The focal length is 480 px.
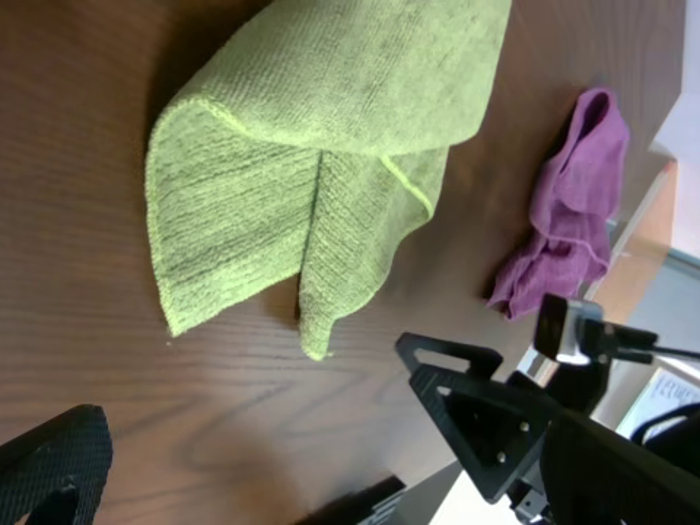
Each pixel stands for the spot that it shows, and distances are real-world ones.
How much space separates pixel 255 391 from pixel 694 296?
10.626 feet

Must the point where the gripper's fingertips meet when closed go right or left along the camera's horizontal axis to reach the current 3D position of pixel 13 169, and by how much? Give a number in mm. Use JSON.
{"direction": "left", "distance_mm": 105}

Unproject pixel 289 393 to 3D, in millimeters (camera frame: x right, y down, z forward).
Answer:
(-46, 98, 354)

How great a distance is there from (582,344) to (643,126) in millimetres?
632

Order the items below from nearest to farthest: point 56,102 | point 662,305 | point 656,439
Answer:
point 56,102 < point 656,439 < point 662,305

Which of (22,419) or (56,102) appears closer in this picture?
(56,102)

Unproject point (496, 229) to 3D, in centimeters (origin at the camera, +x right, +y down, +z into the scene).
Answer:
(15.3, -3.5, 50.9)

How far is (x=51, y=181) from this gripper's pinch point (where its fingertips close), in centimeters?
13.4

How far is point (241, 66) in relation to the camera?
15.9 centimetres

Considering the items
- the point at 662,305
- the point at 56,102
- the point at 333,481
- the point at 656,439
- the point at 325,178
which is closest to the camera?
the point at 56,102

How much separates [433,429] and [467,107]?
57.7cm

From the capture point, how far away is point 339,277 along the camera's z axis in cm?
28.0

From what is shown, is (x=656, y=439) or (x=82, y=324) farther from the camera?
(x=656, y=439)

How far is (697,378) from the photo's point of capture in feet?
9.96

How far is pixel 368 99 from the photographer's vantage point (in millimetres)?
199

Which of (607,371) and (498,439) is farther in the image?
(607,371)

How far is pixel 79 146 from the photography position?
0.16 meters

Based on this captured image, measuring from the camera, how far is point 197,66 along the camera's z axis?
0.18 m

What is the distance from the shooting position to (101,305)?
0.20m

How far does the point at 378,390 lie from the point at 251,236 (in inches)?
11.50

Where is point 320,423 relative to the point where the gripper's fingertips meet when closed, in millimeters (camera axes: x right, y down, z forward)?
(-21, 109, 324)

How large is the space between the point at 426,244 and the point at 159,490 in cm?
26.9

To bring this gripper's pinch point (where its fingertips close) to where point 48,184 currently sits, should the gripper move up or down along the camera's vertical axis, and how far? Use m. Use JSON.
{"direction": "up", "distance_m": 0.062}

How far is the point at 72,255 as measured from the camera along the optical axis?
17.9cm

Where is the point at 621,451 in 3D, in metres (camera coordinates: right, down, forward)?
(0.042, 0.029, 0.075)

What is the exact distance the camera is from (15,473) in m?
0.07

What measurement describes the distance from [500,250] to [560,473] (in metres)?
0.48
